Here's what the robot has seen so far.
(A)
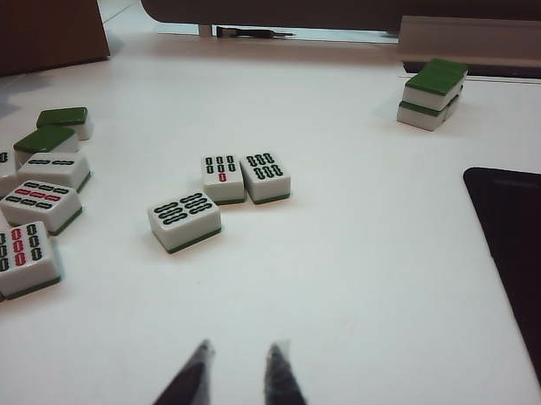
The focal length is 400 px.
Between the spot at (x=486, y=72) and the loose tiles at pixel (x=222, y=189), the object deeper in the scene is the spot at (x=486, y=72).
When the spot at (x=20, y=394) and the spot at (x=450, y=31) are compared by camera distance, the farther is the spot at (x=450, y=31).
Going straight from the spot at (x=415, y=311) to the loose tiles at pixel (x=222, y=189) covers 16.9 centimetres.
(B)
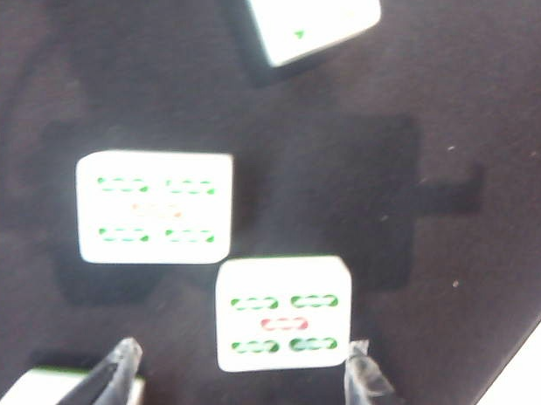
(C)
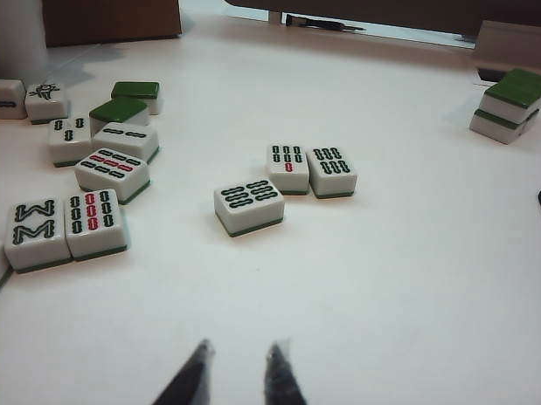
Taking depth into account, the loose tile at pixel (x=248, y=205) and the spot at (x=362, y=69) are 36.8 centimetres apart.
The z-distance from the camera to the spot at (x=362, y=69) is 55.8 centimetres.
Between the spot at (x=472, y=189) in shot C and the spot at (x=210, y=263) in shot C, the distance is 23.6 centimetres.
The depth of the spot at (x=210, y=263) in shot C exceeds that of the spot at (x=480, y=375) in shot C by 5.4 centimetres.
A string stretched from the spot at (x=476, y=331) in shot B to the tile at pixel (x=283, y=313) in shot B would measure 8.8 centimetres.
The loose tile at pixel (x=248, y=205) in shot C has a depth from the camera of 27.8 centimetres.
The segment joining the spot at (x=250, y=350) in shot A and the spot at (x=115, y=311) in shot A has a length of 8.8 centimetres.
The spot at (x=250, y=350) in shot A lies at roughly 22.4 centimetres from the camera.
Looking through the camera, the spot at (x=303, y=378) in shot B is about 16.2 centimetres away.
